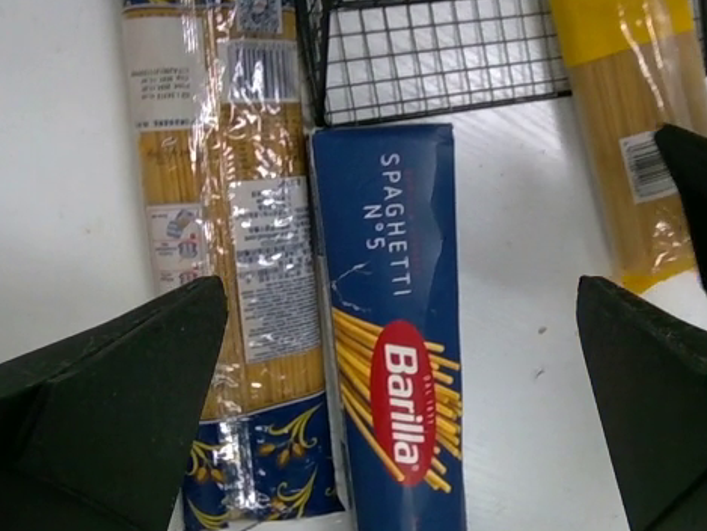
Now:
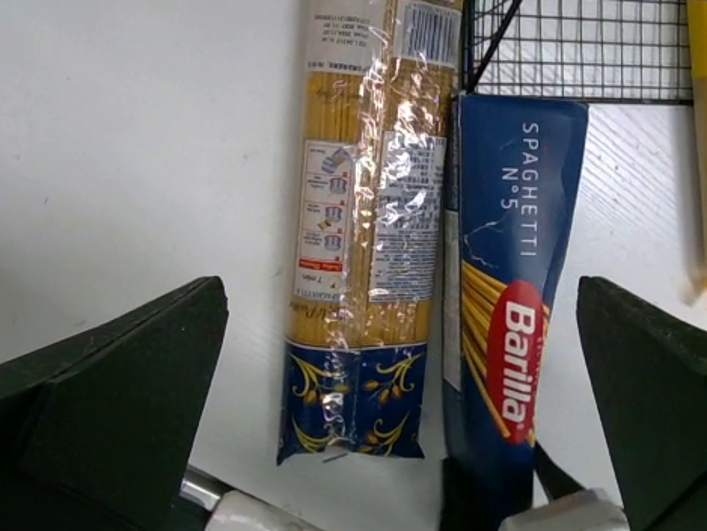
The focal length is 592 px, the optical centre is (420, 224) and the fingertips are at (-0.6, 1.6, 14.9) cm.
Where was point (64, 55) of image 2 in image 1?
out of view
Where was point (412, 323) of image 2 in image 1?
[302, 375]
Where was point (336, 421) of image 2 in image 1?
[234, 494]
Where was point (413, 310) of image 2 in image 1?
[301, 361]
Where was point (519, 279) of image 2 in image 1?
[396, 320]
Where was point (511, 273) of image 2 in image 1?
[387, 315]
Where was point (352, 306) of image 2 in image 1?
[230, 371]
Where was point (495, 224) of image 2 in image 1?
[362, 266]
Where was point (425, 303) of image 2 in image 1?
[314, 352]
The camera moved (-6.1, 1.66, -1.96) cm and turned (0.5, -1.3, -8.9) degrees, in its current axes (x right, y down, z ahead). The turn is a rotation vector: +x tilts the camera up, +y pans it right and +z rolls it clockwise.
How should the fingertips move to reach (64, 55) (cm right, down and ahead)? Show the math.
In image 1: out of view, so can't triangulate
Depth: about 27.7 cm
Right of the camera: about -16.9 cm
Down from the camera: about -8.0 cm
Offset = (right, down, depth) - fingertips = (-16.9, -8.0, 27.7) - (-0.6, 1.6, 14.9) = (-16.3, -9.6, 12.8) cm
If I closed now, would that point be between the fingertips? no
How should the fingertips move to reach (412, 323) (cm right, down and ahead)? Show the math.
In image 1: (302, 375)
Lens distortion: small
Corrected for the turn = (302, 375) rotated by (-0.5, 1.3, 8.9) degrees = (293, 361)
Disparity in x = 293 - 412 = -119 px
Pixels from centre = 293 - 420 = -127 px
Depth = (focal length * move right - pixels from centre * move ahead) / disparity = (592 * (-6.1) - (-127) * (-1.96)) / (-119) = (-3611.2 - 248.92) / (-119) = -3860.12 / (-119) = 32.4 cm
Right of the camera = (x - centre x) * depth / focal length = (412 - 420) * 32.4 / 592 = -0.4 cm
Down from the camera = (y - centre y) * depth / focal length = (323 - 224) * 32.4 / 592 = 5.4 cm
Offset = (right, down, depth) - fingertips = (-0.4, 5.4, 32.4) - (-0.6, 1.6, 14.9) = (0.2, 3.8, 17.5) cm
If I closed now, would that point be between the fingertips? no
